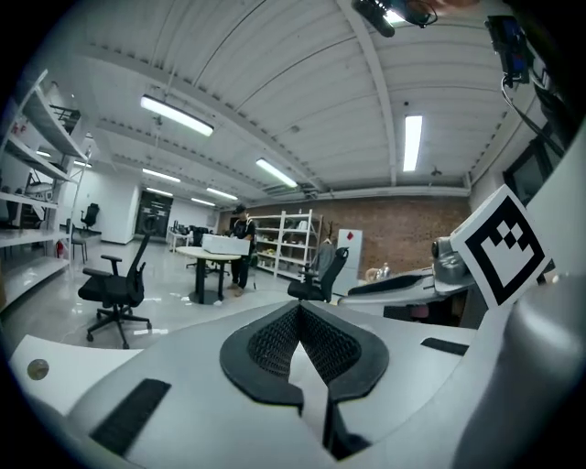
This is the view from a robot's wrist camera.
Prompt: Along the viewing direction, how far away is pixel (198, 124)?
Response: roughly 1.411 meters

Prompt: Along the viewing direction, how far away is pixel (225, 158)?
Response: roughly 2.993 meters

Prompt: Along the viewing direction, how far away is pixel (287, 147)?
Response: roughly 2.454 meters

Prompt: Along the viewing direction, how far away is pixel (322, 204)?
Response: roughly 4.101 meters

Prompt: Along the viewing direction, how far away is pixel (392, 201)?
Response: roughly 2.971 meters

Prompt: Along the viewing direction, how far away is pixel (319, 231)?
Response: roughly 3.979 meters

